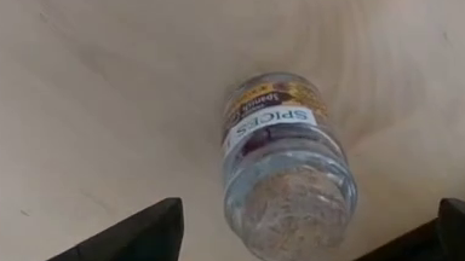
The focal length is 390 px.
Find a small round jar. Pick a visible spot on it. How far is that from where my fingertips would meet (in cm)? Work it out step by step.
Where the fingertips would meet: at (311, 210), depth ≈ 10.9 cm
Small round jar: at (285, 163), depth ≈ 10.2 cm
Ahead = object depth - fingertip depth = 10.2 - 10.9 = -0.7 cm
Right of the fingertips ≈ -0.8 cm
Down from the fingertips ≈ -1.3 cm
Straight-line distance = √(ahead² + right² + down²) = √((-0.7)² + (-0.8)² + (-1.3)²) = 1.7 cm
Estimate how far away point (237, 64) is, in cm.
13.8
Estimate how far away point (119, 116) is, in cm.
14.5
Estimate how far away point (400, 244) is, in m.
0.19
